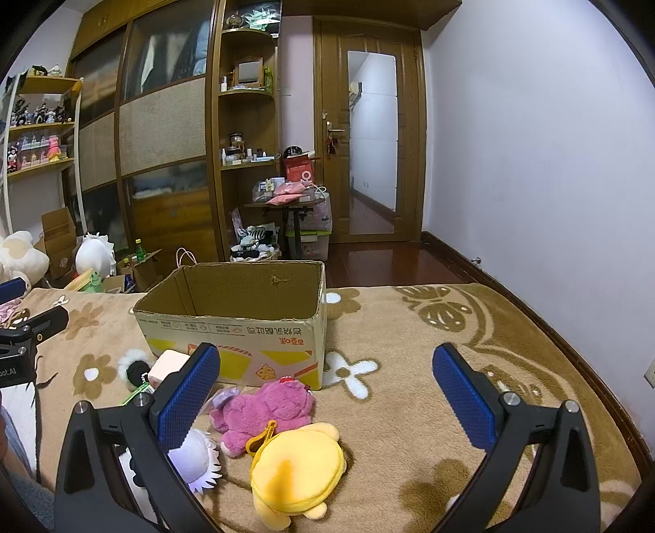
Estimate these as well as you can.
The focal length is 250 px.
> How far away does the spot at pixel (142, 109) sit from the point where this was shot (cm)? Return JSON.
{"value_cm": 96.4}
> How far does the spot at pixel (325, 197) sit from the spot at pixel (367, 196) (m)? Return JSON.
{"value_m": 0.629}
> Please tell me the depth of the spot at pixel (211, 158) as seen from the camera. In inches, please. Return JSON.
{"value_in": 45.8}
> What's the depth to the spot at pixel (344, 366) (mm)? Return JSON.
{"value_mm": 322}
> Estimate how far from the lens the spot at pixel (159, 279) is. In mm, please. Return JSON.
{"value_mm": 1210}
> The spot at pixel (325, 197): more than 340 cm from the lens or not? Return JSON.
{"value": false}
